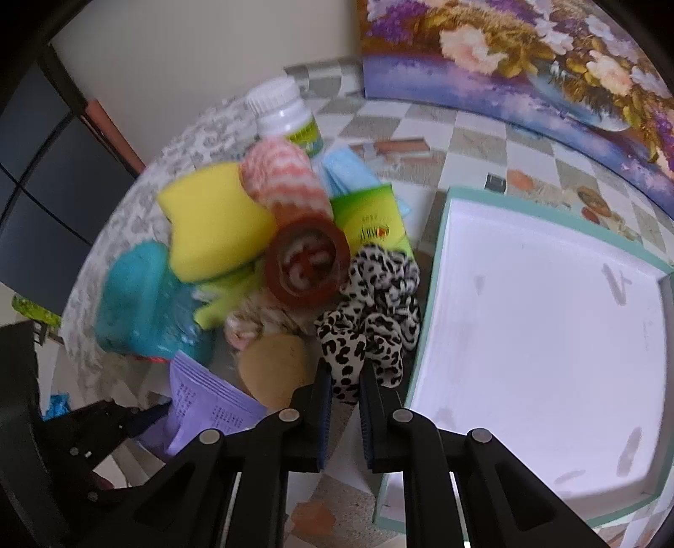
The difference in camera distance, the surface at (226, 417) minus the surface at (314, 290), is -32 millimetres.
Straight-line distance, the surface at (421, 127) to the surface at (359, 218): 189 millimetres.
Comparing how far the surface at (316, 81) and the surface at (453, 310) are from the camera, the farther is the surface at (316, 81).
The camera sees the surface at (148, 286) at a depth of 133 millimetres.
